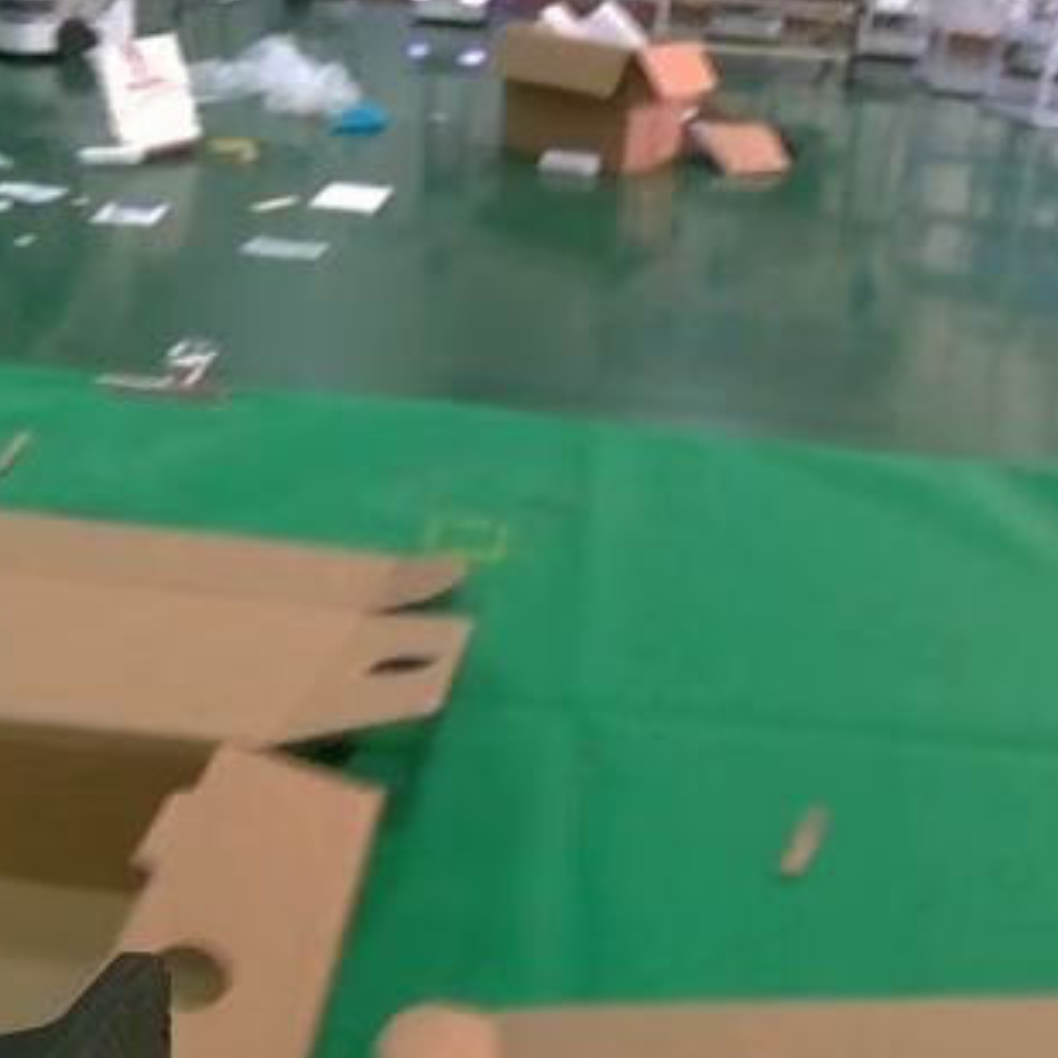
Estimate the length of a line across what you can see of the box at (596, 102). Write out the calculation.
Physical size ≈ 57.3 cm
Endpoints: (504, 92), (688, 112)
Size in the image = √((688 − 504)² + (112 − 92)²) = 185 px
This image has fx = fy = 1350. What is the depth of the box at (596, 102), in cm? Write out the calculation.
Distance from the camera = focal length × physical size ÷ size in the image = 1350 × 57.3 ÷ 185 = 418.1 cm
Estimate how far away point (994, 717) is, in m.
0.541
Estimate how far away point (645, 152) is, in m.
4.131
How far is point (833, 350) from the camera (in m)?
3.043
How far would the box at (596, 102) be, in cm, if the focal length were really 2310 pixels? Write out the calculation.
Distance from the camera = focal length × physical size ÷ size in the image = 2310 × 57.3 ÷ 185 = 715.5 cm
